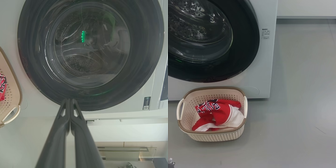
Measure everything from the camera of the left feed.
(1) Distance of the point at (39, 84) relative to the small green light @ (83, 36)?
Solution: Estimated: 24.5cm.
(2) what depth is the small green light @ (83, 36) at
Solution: It's roughly 42.3cm from the lens.
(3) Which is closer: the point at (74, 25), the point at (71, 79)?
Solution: That would be the point at (74, 25).
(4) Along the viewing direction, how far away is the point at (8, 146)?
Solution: Maybe 52.6cm.
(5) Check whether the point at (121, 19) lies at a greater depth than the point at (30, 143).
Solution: no
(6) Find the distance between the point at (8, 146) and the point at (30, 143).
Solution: My estimate is 21.7cm.
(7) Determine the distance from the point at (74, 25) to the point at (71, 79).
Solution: They're about 20.1cm apart.
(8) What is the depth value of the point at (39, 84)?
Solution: Roughly 42.4cm from the viewpoint.
